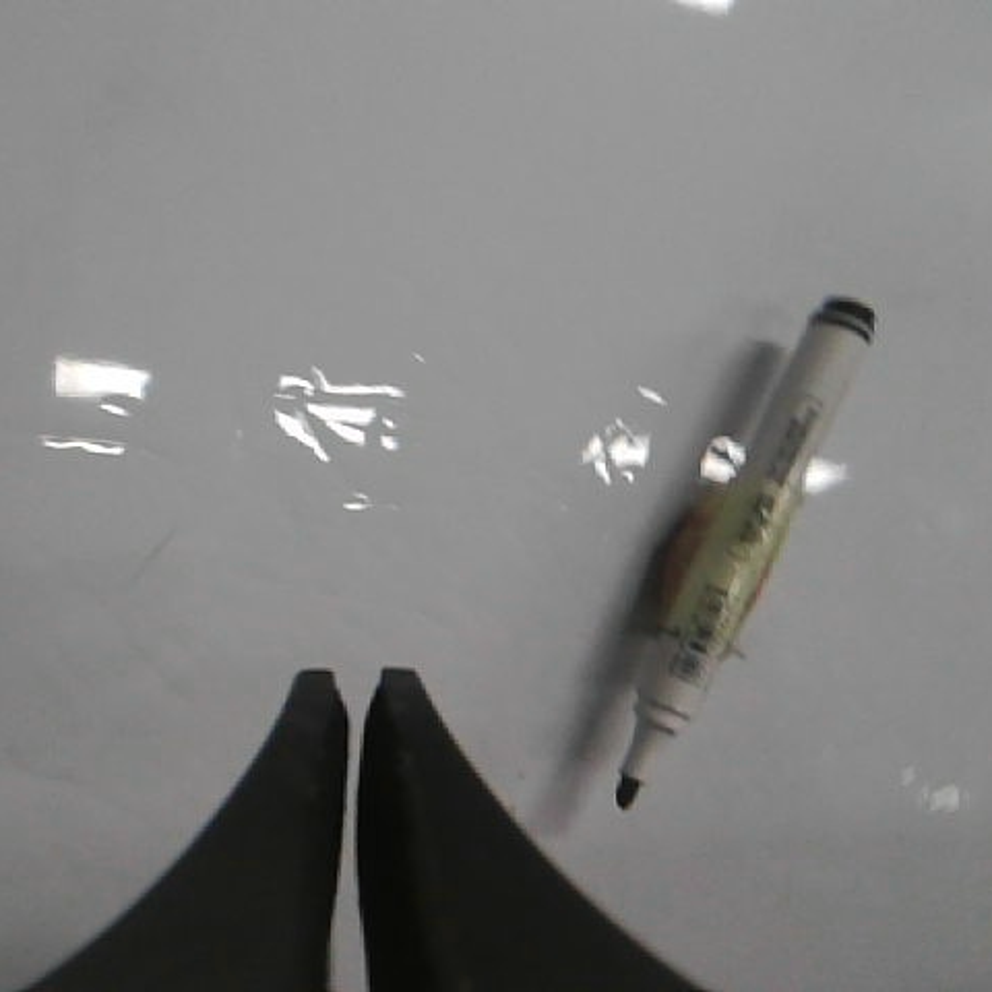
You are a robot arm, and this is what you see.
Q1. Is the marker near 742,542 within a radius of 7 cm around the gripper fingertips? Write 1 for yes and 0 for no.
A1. 0

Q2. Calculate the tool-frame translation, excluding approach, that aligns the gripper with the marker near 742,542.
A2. 9.0 cm right, 3.0 cm down

